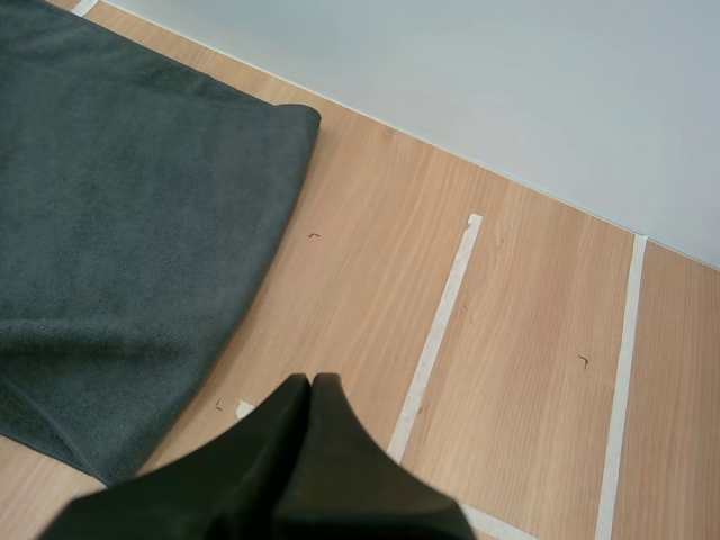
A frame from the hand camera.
Q1. So how far away from us is the towel seen at column 123, row 225 in this picture?
A1. 35.2 centimetres

Q2. What depth would a depth sensor at the camera report for pixel column 291, row 413?
A2. 9.2 centimetres

Q3. Range to pixel column 163, row 91?
A3. 41.2 centimetres

Q4. How far are the towel seen at column 123, row 225 and pixel column 431, row 285 from each other?
A4. 25.9 centimetres

Q5. Does the camera see pixel column 431, row 285 at a greater distance than pixel column 572, row 59? Return a boolean.
A5. true

Q6. Estimate the camera's range to pixel column 30, row 26.
A6. 41.6 centimetres

